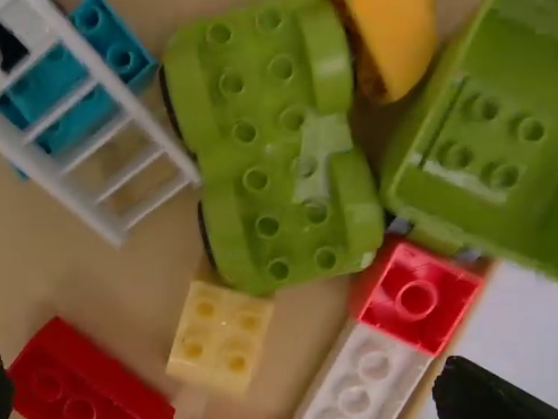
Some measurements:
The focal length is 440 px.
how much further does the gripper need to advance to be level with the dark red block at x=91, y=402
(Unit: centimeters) Around 5.3 cm
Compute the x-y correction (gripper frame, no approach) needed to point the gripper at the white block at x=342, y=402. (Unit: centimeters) 4.8 cm right / 6.9 cm down
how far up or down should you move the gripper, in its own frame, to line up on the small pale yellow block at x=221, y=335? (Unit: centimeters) 4.0 cm down
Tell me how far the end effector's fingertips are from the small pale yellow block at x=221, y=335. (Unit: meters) Around 0.073 m
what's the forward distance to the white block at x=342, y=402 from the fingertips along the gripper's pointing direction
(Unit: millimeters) Around 55 mm
